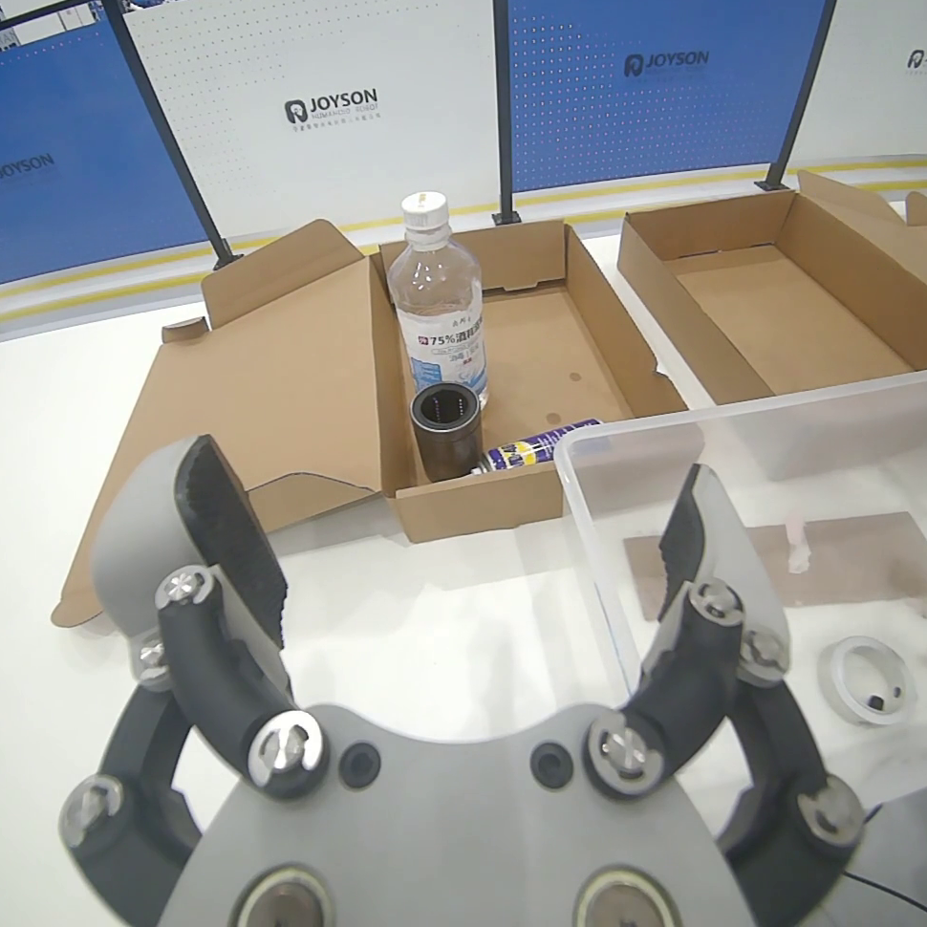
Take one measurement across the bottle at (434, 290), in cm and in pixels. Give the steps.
Actual size ≈ 13.3 cm
Endpoints: (423, 192), (446, 382)
Size in pixels = sqrt((446 - 423)^2 + (382 - 192)^2) = 191 px
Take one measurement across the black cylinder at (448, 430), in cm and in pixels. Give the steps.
Actual size ≈ 4.9 cm
Endpoints: (414, 438), (482, 423)
Size in pixels = sqrt((482 - 414)^2 + (438 - 423)^2) = 70 px
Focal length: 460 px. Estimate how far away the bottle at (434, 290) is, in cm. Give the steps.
Distance = focal length * actual size / size in pixels = 460 * 13.3 / 191 = 32.0 cm
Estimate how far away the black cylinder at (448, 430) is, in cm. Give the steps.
Distance = focal length * actual size / size in pixels = 460 * 4.9 / 70 = 32.2 cm
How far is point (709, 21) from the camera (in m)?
1.811
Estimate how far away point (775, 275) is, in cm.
50.6
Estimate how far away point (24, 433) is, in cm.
45.8
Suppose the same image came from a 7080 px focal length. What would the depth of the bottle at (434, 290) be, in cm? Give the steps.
Distance = focal length * actual size / size in pixels = 7080 * 13.3 / 191 = 493.0 cm
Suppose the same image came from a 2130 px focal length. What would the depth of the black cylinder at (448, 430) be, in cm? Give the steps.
Distance = focal length * actual size / size in pixels = 2130 * 4.9 / 70 = 149.1 cm
